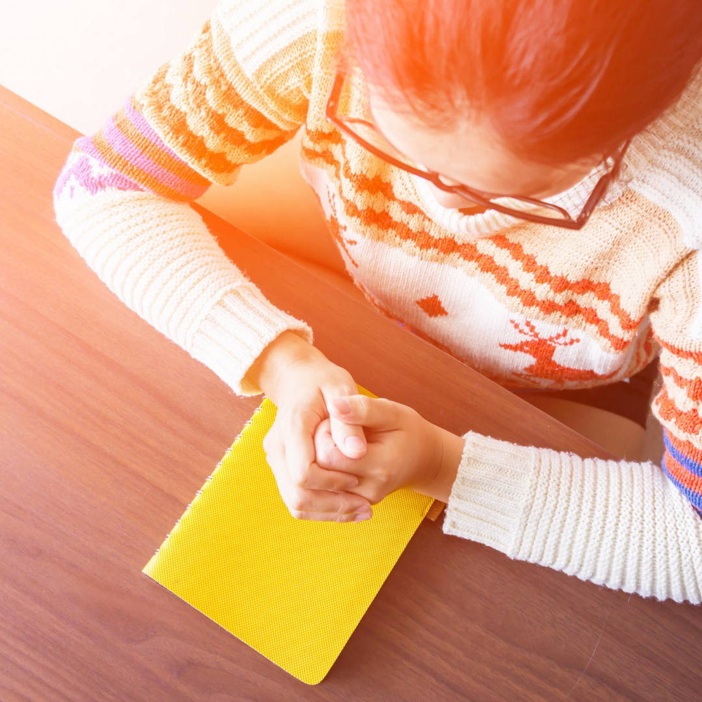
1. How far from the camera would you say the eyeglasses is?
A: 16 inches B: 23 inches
A
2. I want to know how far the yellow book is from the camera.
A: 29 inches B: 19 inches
B
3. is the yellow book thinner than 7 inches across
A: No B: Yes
B
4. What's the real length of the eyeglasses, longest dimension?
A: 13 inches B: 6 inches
B
